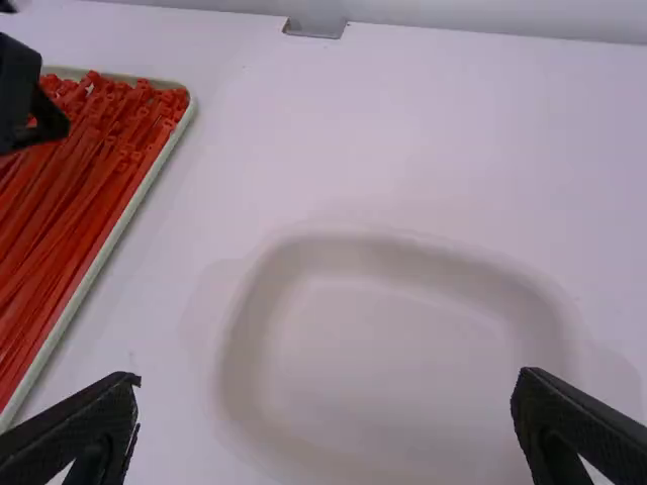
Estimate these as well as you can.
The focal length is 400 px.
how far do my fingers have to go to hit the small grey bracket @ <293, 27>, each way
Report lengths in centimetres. left 3.6; up 10.0; forward 41.5
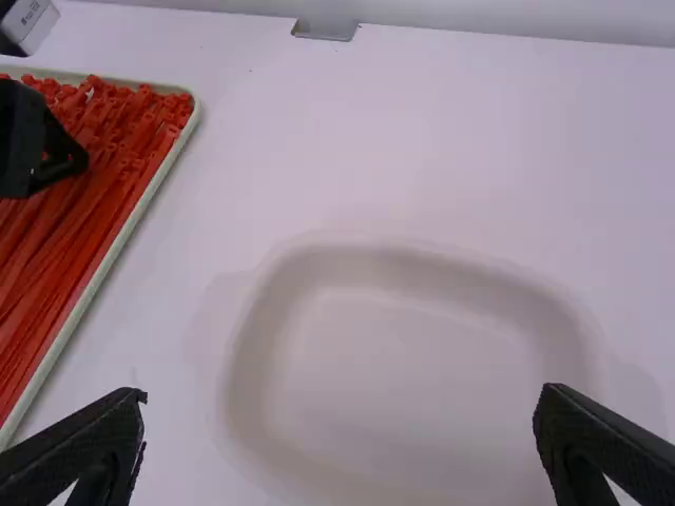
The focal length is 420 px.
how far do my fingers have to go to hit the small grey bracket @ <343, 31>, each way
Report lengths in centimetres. right 0.2; up 9.8; forward 40.4
